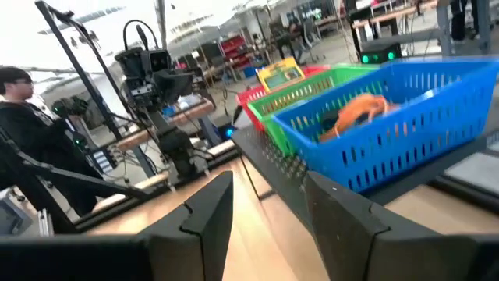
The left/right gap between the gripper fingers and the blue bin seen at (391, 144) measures 3.6 inches right.
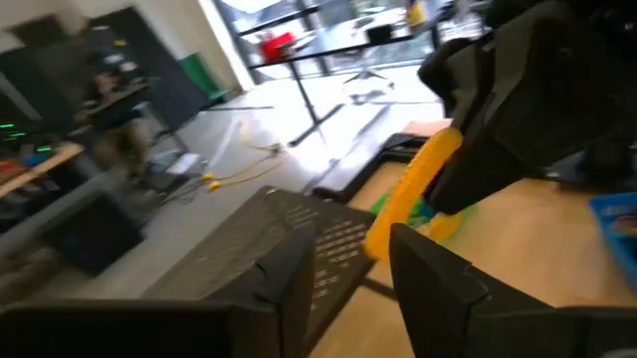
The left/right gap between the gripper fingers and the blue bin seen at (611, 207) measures 12.9 inches right.
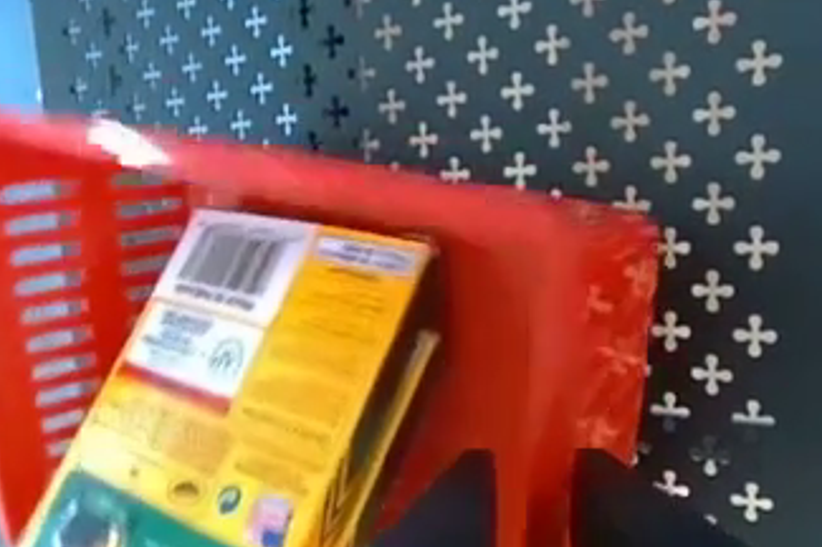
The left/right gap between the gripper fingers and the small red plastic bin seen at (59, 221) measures 3.9 inches left.
